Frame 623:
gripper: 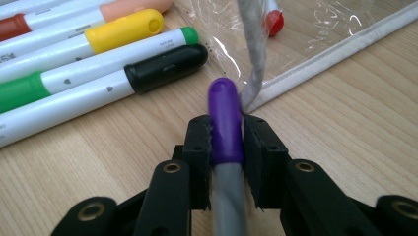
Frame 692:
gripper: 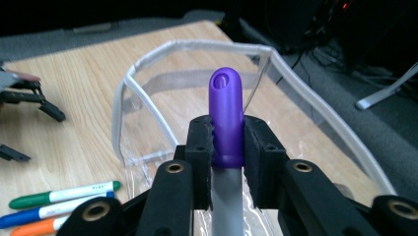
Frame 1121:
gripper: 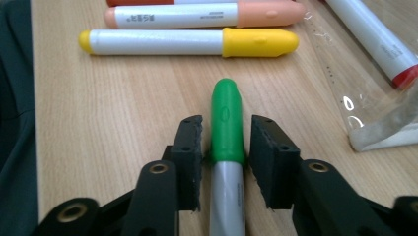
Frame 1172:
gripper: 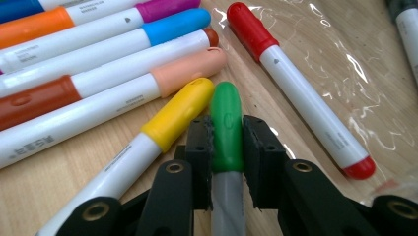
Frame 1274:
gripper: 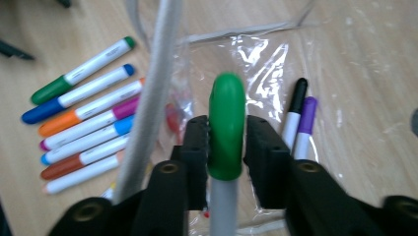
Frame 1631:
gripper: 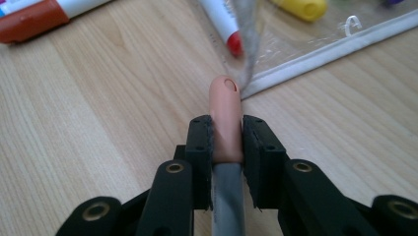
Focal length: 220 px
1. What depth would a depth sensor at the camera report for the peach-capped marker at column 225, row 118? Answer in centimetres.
9.6 cm
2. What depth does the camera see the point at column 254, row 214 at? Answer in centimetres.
9.6 cm
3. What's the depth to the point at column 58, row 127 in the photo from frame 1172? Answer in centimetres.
9.9 cm
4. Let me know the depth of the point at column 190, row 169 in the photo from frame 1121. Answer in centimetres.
6.9 cm
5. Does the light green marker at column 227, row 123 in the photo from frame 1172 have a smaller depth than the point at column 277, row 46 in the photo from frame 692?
yes
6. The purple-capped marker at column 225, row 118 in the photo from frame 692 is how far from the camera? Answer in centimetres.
10.4 cm
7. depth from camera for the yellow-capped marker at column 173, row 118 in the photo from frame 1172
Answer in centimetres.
10.6 cm
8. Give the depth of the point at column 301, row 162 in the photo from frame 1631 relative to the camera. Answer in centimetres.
6.7 cm
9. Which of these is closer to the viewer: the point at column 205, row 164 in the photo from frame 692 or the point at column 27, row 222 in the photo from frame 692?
the point at column 205, row 164 in the photo from frame 692
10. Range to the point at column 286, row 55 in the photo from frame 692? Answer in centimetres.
167.4 cm
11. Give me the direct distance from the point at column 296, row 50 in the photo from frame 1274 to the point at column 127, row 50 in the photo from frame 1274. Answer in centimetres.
21.3 cm
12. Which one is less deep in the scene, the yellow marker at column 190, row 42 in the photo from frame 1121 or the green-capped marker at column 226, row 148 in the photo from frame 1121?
the green-capped marker
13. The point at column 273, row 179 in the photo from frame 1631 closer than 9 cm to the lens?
yes
